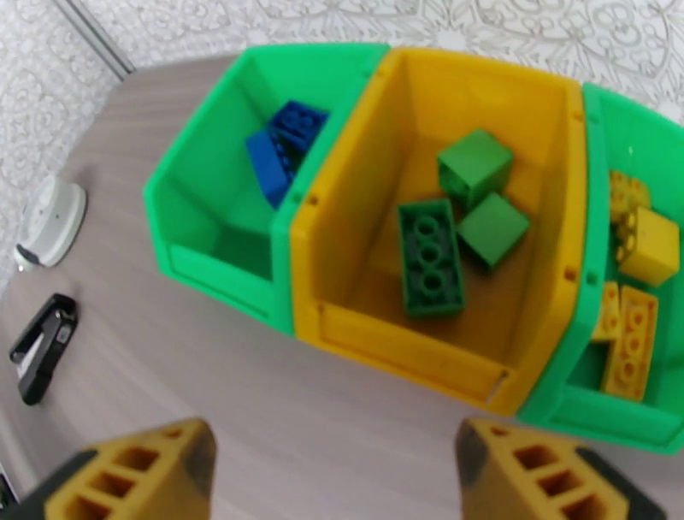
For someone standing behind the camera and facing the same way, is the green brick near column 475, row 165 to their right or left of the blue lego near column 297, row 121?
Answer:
right
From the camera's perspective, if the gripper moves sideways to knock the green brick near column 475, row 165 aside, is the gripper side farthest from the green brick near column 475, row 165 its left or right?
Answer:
left
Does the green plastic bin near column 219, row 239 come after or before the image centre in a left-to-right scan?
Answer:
before
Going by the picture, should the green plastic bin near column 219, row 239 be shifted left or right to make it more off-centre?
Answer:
left
